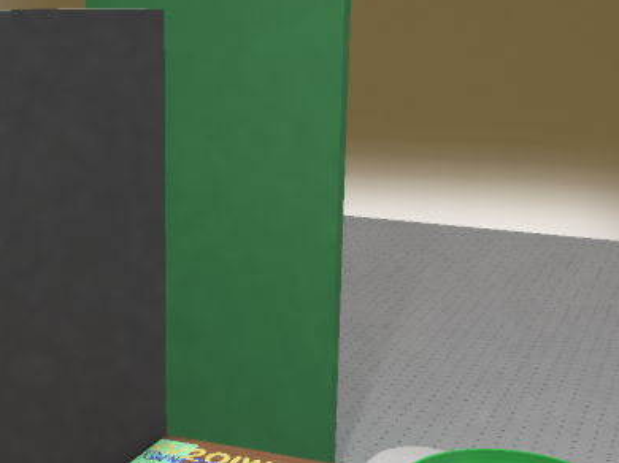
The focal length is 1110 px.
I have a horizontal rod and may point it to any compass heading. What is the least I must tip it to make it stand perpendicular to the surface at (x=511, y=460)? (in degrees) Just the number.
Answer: 14
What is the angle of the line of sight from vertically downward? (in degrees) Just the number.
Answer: 78
